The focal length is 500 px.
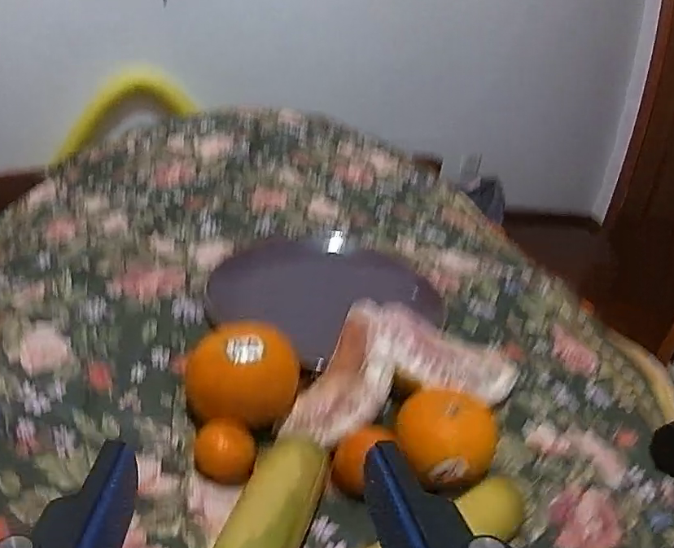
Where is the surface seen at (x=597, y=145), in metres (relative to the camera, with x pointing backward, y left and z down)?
(-2.123, -1.263, -0.631)

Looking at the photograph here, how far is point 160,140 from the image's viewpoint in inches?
26.94

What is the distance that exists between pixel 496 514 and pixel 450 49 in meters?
1.737

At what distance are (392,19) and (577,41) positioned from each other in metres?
0.877

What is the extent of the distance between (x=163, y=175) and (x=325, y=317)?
362 millimetres

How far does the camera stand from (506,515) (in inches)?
8.73

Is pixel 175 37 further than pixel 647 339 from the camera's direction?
No

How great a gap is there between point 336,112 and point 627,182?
1.466 meters

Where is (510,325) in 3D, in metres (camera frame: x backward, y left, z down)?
(-0.443, -0.162, 0.044)

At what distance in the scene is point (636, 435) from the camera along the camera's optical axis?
1.151 ft

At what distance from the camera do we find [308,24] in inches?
57.29

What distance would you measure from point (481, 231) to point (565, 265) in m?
1.566

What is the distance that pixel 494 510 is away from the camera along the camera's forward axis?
0.725 ft

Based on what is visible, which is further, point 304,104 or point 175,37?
point 304,104

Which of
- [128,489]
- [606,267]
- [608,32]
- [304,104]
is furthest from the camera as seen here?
[606,267]

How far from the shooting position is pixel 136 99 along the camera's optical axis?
54.06 inches

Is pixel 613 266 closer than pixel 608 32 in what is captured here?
No

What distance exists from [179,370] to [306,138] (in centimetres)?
52.7

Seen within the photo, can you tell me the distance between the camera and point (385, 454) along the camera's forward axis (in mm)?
107

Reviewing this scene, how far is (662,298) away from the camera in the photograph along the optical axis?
6.212 ft

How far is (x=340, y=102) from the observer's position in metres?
1.637

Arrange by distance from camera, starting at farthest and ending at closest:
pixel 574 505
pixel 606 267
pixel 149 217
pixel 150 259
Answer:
pixel 606 267 > pixel 149 217 > pixel 150 259 > pixel 574 505

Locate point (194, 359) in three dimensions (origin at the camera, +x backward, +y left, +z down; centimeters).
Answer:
(-27.2, 8.0, 4.8)
